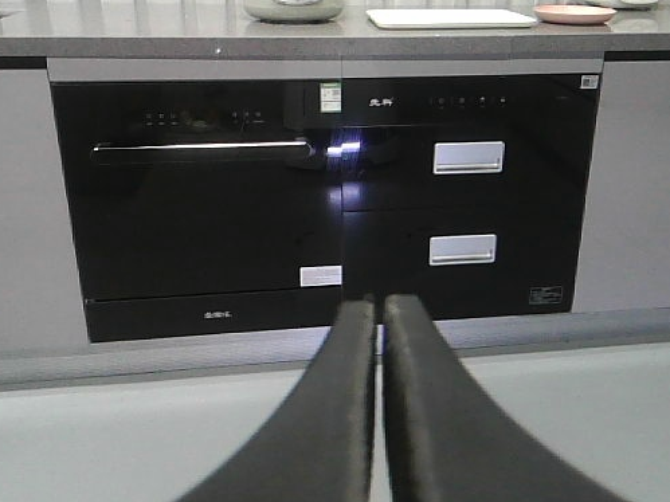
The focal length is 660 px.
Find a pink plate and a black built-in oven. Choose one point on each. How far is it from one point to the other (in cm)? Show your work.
Pink plate: pixel (567, 15), depth ≈ 155.4 cm
Black built-in oven: pixel (238, 204), depth ≈ 147.0 cm
Difference across the image ≈ 87.0 cm
Depth difference = 155.4 − 147.0 = 8.4 cm
Total distance = √(difference across the image² + depth difference²) = √(87.0² + 8.4²) = 87.4 cm
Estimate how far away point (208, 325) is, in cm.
156.8
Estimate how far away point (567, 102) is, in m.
1.506
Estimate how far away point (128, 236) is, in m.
1.454
